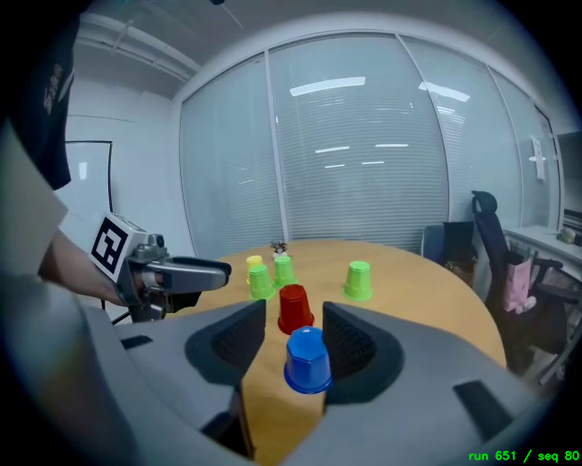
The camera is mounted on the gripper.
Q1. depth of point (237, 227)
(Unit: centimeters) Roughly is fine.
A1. 104 cm

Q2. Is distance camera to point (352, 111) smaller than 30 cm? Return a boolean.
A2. False

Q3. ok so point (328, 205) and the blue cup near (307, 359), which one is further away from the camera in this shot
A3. Point (328, 205)

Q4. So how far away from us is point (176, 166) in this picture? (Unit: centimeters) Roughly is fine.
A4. 108 cm

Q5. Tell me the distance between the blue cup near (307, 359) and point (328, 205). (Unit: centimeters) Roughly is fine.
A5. 79 cm

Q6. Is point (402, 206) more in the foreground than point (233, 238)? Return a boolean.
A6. True

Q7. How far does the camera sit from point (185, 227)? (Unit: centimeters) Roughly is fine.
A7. 121 cm

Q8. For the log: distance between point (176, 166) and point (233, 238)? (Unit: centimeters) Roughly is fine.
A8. 102 cm

